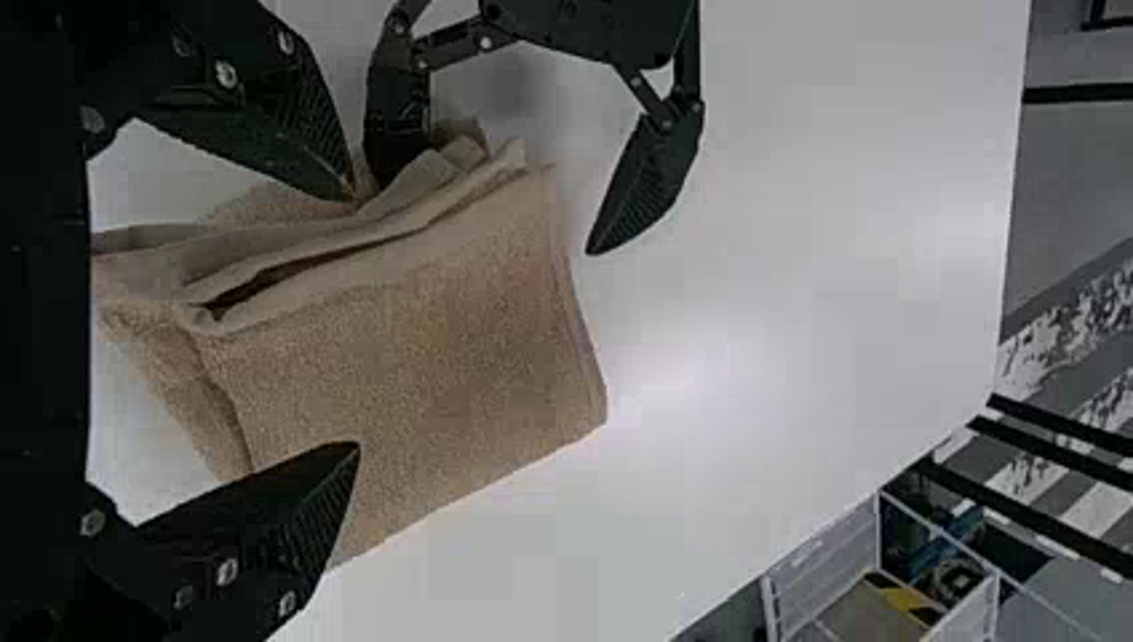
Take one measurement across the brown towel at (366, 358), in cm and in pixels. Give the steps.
True size ≈ 19.2 cm
Edge pixels: (172, 411), (575, 303)
Apparent size = sqrt((575 - 172)^2 + (411 - 303)^2) = 417 px
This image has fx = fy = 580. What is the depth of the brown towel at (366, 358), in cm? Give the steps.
Distance from the camera = focal length * true size / apparent size = 580 * 19.2 / 417 = 26.7 cm
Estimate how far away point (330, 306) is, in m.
0.266
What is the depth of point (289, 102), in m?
0.143
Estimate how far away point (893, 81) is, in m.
0.447
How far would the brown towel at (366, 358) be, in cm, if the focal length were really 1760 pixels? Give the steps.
Distance from the camera = focal length * true size / apparent size = 1760 * 19.2 / 417 = 81.0 cm
